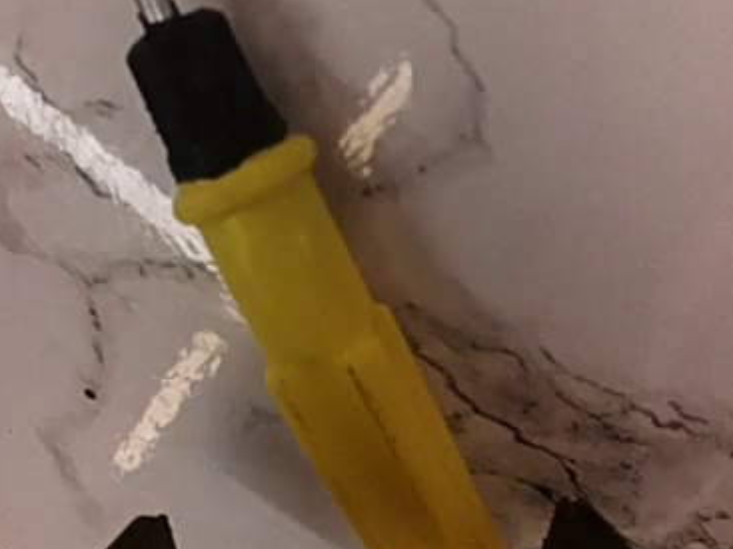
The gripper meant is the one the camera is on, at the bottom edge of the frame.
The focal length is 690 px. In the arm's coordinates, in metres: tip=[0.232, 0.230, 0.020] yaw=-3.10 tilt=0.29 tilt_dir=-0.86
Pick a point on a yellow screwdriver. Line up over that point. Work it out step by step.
Yellow screwdriver: pixel (354, 404)
Going straight down, the gripper lands at: (363, 543)
Gap right in the image ≈ 0.000 m
Gap up in the image ≈ 0.029 m
Image right, in the arm's axes = (cos(yaw), sin(yaw)) = (cos(-3.10), sin(-3.10)) = (-0.999, -0.042)
Image up, in the arm's axes = (-sin(yaw), cos(yaw)) = (0.042, -0.999)
Move = gap right × image right + gap up × image up = 0.000 × (-0.999, -0.042) + 0.029 × (0.042, -0.999) = (0.001, -0.029) m
New position = tip + move = (0.232, 0.230) + (0.001, -0.029) = (0.233, 0.201) m
Distance to move = √(0.001² + (-0.029)²) = 0.029 m
Already lined up (within 0.02 m)? 0.029 ≥ 0.02, so no
